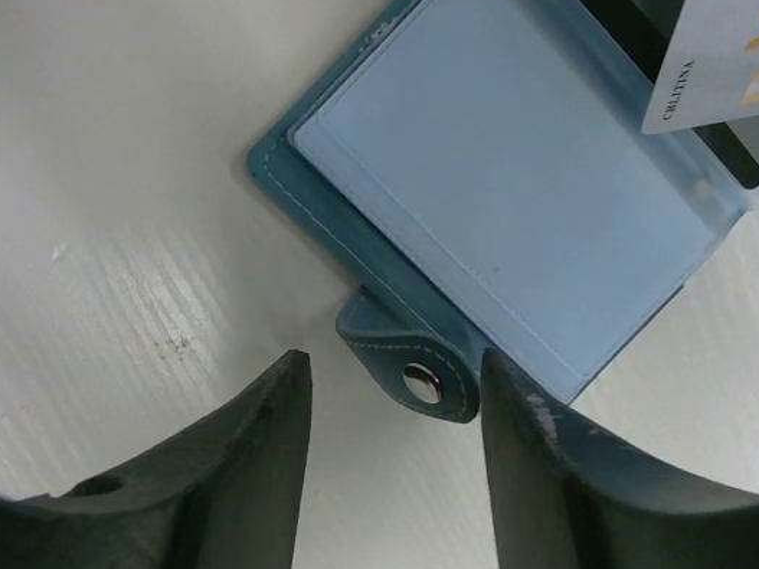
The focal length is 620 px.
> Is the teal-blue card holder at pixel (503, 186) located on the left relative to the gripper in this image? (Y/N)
N
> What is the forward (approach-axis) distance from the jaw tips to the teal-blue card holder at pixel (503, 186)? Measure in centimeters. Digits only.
3.3
